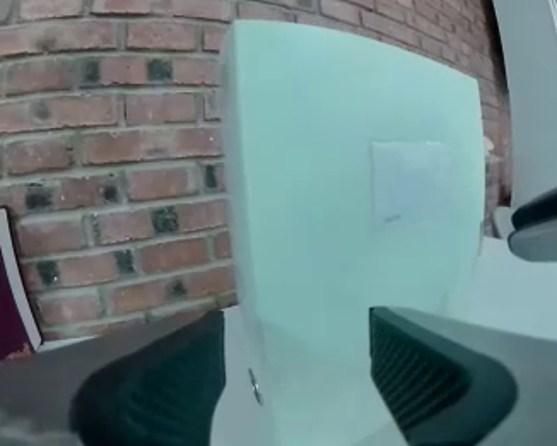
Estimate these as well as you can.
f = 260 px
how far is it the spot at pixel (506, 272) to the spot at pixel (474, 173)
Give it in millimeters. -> 400 mm
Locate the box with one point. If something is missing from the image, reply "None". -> (347, 233)
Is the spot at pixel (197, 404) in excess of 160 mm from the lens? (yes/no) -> no
